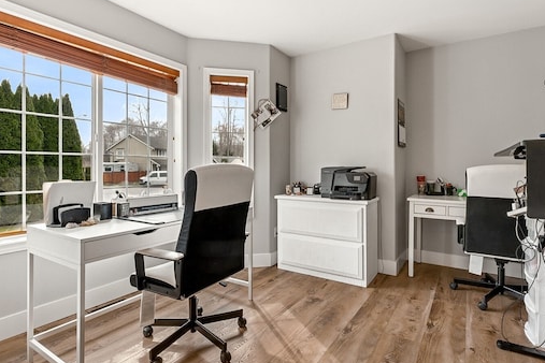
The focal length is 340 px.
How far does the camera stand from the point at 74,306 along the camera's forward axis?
263 centimetres

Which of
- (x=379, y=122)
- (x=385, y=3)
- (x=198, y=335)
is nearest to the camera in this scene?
(x=198, y=335)

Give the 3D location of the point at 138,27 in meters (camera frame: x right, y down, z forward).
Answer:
(-1.21, -1.40, 3.02)

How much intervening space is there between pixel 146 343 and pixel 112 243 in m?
0.80

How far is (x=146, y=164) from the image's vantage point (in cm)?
325

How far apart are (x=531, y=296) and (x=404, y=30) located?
250cm

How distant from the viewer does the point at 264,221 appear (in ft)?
12.5

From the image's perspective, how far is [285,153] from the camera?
404cm

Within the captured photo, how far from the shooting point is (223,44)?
3.60 m

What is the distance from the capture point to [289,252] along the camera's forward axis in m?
3.56

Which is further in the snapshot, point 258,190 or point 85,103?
point 258,190

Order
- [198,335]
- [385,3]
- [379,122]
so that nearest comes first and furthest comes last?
[198,335] < [385,3] < [379,122]

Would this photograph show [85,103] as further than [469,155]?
No

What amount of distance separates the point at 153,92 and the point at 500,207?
3.18 metres

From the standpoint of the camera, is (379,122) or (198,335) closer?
(198,335)

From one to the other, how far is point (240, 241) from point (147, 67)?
6.42ft

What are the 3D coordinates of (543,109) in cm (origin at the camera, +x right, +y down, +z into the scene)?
(261, -70, 323)

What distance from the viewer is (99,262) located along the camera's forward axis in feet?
9.06

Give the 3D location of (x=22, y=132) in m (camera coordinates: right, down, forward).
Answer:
(-1.75, -0.35, 2.37)

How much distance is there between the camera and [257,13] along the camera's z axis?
9.67ft

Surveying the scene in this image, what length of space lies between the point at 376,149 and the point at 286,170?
43.0 inches

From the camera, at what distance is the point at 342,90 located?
3.70m

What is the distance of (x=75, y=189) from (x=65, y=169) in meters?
0.67
